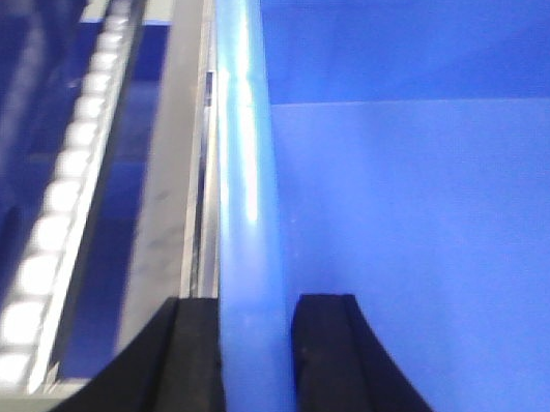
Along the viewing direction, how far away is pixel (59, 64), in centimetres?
Around 48.6 cm.
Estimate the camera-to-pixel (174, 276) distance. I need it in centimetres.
It's 33.2 cm away.
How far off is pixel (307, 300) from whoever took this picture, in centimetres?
Roughly 10.6 cm from the viewpoint.
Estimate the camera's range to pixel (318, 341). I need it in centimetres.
Depth: 9.5 cm.
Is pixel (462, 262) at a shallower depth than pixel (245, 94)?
No
